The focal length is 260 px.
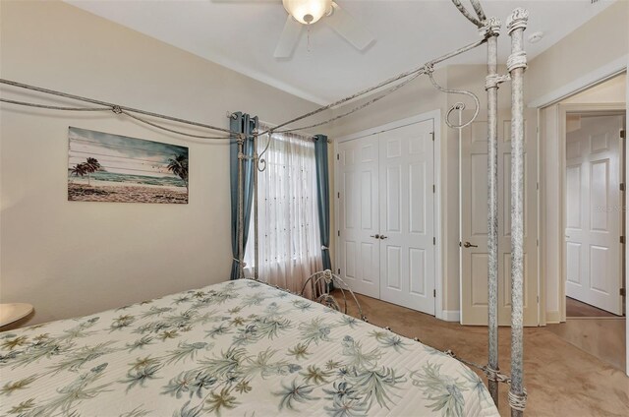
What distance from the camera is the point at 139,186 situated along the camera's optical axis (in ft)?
7.28

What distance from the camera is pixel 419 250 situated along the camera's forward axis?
319cm

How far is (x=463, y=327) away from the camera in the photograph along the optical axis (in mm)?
2797

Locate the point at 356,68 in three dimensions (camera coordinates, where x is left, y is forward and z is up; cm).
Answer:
(-46, 289, 155)

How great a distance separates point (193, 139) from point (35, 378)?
2041 millimetres

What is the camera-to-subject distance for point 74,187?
1.94 m

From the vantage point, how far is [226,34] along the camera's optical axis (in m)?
2.31

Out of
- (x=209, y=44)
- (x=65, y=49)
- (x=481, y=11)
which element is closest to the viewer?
(x=481, y=11)

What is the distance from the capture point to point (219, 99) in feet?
9.05

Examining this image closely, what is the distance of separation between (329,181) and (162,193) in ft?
7.64

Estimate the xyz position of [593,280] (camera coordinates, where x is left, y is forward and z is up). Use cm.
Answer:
(-352, 331, -91)

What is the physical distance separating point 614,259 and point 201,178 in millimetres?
4766

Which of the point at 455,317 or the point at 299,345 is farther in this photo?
the point at 455,317

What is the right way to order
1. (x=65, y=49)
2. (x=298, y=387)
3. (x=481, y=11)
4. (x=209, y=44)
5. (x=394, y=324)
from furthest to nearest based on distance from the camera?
(x=394, y=324) → (x=209, y=44) → (x=65, y=49) → (x=481, y=11) → (x=298, y=387)

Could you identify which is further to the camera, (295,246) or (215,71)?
(295,246)

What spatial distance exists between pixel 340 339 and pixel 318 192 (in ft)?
8.44

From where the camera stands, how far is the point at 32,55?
1.81 meters

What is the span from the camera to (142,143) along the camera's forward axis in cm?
224

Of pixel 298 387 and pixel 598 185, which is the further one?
pixel 598 185

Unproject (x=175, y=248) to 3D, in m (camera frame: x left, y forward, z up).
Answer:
(1.30, 2.44, -0.37)

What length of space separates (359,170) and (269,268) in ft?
6.05

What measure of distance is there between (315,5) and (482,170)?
235cm

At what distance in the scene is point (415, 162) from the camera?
3205 millimetres
